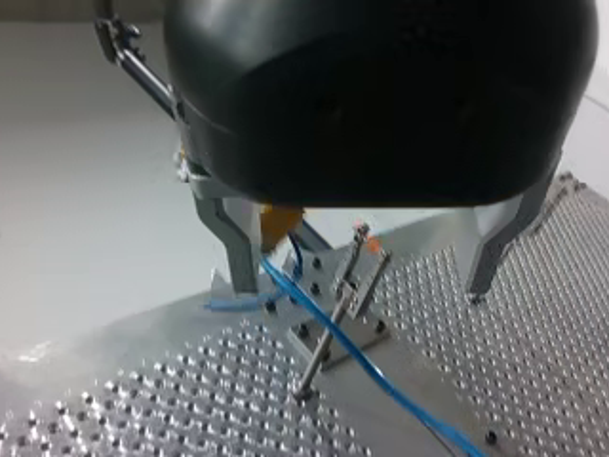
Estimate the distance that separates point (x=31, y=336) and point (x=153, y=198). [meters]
0.63 meters

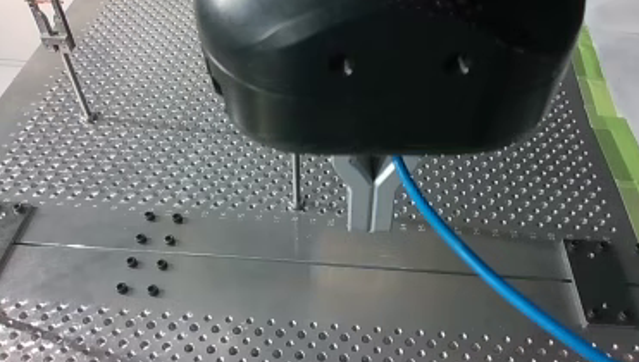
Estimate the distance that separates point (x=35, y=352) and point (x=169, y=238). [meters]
0.16 meters

